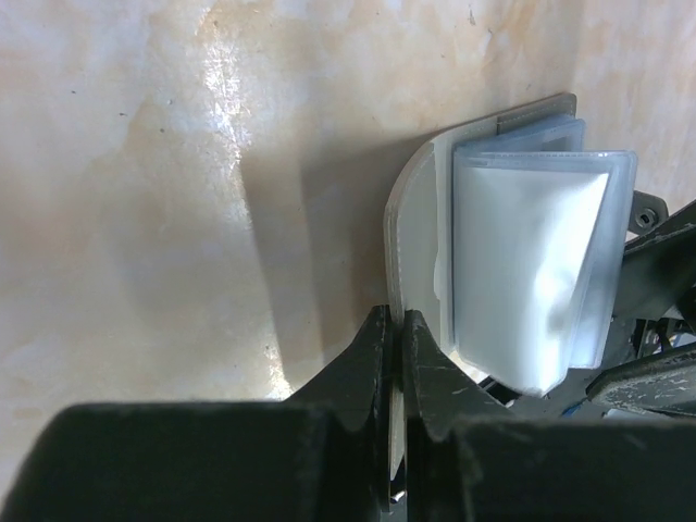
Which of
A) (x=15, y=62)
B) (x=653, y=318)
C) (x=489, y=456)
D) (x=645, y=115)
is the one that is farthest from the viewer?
(x=645, y=115)

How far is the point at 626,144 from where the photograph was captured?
0.264 metres

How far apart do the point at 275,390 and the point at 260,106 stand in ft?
0.303

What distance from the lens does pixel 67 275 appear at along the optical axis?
113mm

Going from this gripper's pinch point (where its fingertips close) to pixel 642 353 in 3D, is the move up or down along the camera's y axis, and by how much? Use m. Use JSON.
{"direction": "down", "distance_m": 0.065}

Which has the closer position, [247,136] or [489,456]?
[489,456]

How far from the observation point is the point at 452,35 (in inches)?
6.14

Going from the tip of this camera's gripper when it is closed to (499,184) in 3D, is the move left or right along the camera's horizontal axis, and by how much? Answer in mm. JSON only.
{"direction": "right", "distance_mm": 37}

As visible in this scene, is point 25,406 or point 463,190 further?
point 463,190

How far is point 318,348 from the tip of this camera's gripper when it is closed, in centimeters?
3.4

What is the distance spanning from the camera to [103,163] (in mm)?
109

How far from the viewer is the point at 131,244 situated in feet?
0.390

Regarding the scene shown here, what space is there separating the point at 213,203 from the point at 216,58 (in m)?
0.036

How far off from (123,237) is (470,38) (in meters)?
0.129

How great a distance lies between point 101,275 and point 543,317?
143 mm

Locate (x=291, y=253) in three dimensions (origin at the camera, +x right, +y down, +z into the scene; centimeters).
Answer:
(-1.7, -0.2, 14.8)

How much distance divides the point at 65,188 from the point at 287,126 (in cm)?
5.5

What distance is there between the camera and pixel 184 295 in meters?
0.132

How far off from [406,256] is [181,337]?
0.239 ft

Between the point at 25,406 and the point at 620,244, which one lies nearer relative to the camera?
the point at 25,406

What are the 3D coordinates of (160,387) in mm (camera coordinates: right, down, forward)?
(-52, 35, 137)

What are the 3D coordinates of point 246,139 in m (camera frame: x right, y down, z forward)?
(-0.026, -0.032, 0.127)

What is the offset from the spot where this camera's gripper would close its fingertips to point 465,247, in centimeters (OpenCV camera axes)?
(3.0, -2.5, 3.0)

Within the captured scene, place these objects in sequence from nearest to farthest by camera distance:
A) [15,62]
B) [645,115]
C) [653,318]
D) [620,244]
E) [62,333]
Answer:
[15,62]
[62,333]
[620,244]
[653,318]
[645,115]

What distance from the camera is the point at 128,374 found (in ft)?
0.426

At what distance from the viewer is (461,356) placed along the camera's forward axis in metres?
0.203

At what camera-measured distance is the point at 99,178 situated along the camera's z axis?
110 mm
